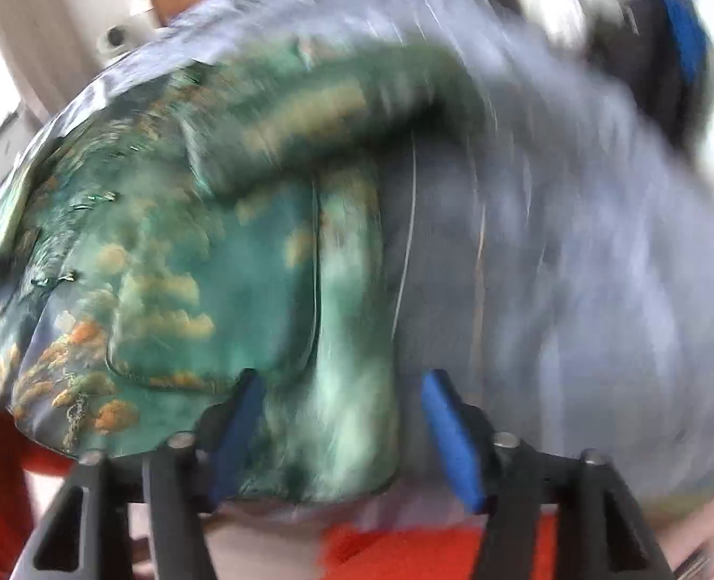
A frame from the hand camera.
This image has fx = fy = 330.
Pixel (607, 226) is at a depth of 206 millimeters.
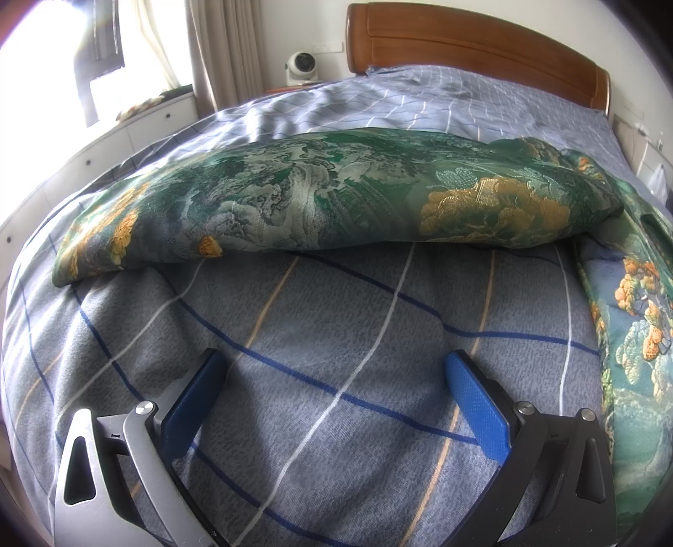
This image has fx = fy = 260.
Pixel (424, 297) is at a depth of 109 millimeters.
